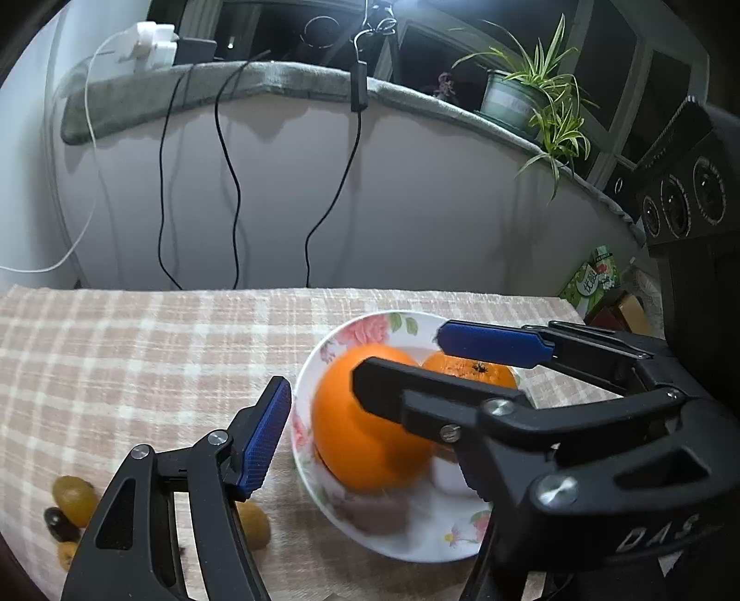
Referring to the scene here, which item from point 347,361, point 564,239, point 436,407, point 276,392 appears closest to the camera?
point 436,407

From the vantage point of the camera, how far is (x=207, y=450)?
0.221ft

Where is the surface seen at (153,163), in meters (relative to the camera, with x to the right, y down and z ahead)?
(-0.276, -0.189, 0.261)

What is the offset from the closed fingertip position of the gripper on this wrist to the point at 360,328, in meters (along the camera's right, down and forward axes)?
(-0.002, -0.020, 0.070)

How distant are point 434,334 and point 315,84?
0.997 ft

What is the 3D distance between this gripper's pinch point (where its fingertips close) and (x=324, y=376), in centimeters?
1.9

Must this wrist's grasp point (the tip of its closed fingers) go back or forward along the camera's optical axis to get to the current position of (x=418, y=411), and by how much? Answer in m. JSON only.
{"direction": "back", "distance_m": 0.067}

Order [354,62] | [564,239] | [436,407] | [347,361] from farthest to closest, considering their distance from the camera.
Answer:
[564,239]
[354,62]
[347,361]
[436,407]

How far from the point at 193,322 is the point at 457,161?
1.326 feet

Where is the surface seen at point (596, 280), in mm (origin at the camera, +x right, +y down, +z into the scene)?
(651, -75, 600)

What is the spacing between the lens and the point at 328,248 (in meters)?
0.446

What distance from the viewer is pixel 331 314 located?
0.245 meters

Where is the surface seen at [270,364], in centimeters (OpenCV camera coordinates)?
(-6.8, 4.1, 19.5)

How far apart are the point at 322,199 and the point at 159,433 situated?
1.141 feet

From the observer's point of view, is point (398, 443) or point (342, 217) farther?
point (342, 217)

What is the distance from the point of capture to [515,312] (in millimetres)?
324

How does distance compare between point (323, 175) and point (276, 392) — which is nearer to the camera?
point (276, 392)

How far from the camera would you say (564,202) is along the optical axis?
0.473m

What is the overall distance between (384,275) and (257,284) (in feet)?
0.739

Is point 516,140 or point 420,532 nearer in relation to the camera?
point 420,532

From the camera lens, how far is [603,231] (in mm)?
568

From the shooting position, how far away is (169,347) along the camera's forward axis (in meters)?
0.176

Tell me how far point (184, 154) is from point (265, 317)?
0.257 meters

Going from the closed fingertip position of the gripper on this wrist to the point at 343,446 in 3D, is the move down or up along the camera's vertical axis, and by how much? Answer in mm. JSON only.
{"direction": "down", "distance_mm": 24}

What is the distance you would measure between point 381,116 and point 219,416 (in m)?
0.368

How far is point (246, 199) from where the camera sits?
1.144ft

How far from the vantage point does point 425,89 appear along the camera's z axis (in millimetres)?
840
